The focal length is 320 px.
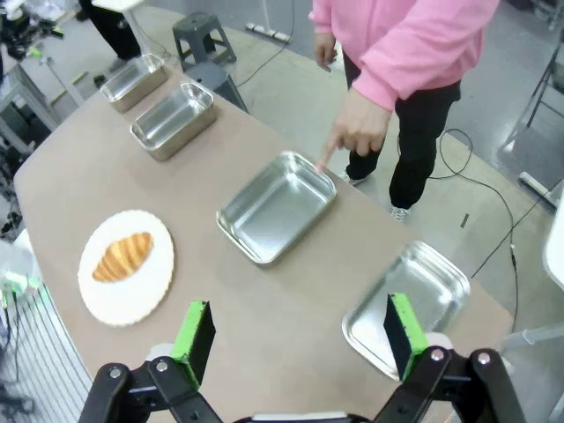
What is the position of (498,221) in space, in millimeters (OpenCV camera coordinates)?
(1131, 17, 1396)

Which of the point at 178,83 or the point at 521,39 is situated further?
the point at 521,39

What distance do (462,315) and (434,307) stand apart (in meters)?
0.054

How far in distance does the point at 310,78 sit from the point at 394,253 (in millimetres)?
1836

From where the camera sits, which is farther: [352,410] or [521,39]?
[521,39]

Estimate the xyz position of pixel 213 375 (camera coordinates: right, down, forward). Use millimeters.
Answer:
(-109, 250, 454)

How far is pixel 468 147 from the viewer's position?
1.605 meters

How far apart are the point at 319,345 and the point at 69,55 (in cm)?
368.8

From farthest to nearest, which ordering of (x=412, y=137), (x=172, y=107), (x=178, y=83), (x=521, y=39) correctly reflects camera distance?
(x=521, y=39) > (x=412, y=137) > (x=178, y=83) > (x=172, y=107)

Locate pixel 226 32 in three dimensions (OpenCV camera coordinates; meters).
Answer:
(-0.488, -1.638, 2.436)

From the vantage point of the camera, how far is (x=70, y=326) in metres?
0.516

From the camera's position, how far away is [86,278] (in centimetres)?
54.3

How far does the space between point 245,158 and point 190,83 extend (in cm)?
24.7

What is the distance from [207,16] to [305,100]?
885 mm

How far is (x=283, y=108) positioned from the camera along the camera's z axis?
76.58 inches

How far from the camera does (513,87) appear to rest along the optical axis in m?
1.774

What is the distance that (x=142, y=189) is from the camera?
631 mm

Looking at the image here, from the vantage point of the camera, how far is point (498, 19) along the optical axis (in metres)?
2.166

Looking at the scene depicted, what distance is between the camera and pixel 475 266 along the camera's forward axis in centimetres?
132.5

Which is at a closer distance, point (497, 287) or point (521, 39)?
point (497, 287)

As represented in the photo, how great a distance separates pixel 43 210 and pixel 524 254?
198.4cm

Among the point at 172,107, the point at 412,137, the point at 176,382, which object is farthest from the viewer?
the point at 412,137

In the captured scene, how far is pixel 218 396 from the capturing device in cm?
43.9
